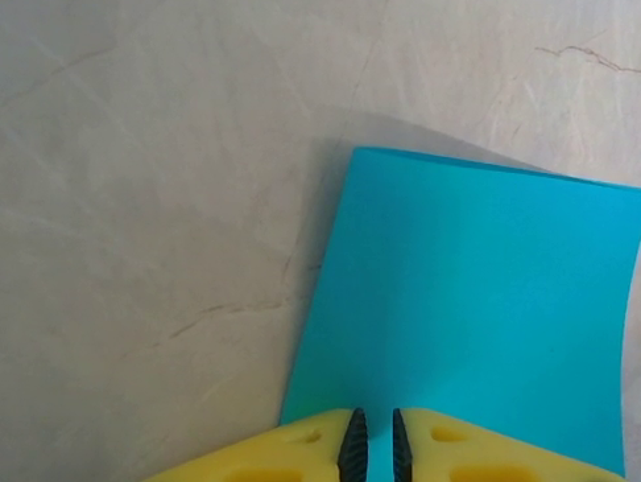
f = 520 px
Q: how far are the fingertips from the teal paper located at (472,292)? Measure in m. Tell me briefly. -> It's 0.03 m.
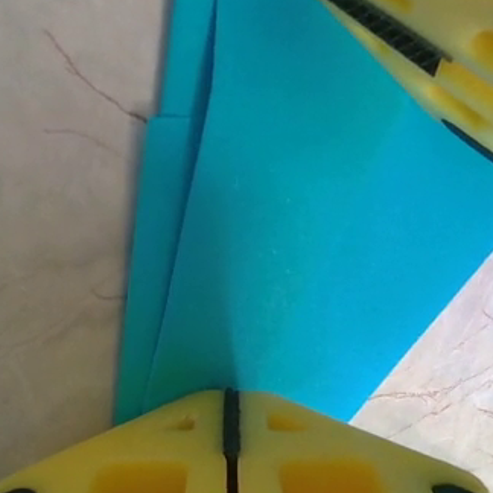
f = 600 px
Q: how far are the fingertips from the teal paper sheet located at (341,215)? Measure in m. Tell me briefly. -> It's 0.04 m.
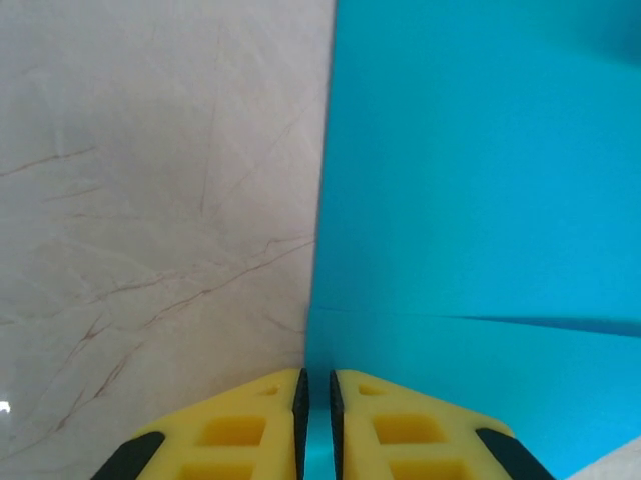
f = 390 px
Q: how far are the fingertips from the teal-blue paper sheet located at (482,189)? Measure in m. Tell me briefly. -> It's 0.06 m.
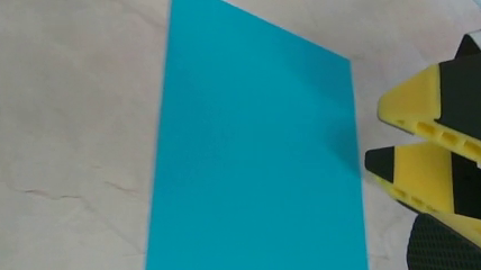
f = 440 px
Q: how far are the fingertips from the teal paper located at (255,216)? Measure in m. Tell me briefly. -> It's 0.21 m.
